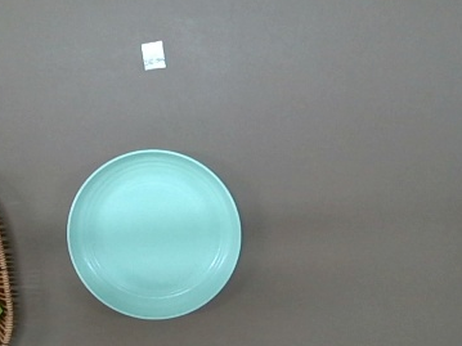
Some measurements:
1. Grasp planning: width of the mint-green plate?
approx. 19.6 cm
